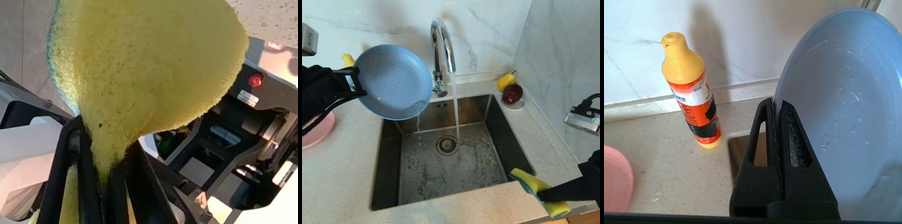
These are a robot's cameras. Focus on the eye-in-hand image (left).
Given the surface at (296, 129) and the surface at (0, 168), return the one farther from the camera. The more distant is the surface at (296, 129).
How distant is the surface at (18, 71) from the surface at (296, 129) in inches? About 43.5 inches, straight-line.
Next: the surface at (18, 71) or the surface at (37, 104), which is closer to the camera? It's the surface at (37, 104).
Depth of the surface at (79, 84) from the viewer in inches? The depth is 4.2 inches.
From this vantage point, how far off is the surface at (256, 149) in inches? 42.2 inches or so.
I'd like the distance from the camera to the surface at (265, 133). Use inches. It's about 42.1 inches away.
Kindly provide the distance between the surface at (79, 84) and the surface at (37, 104). Use inches. My estimate is 15.8 inches.
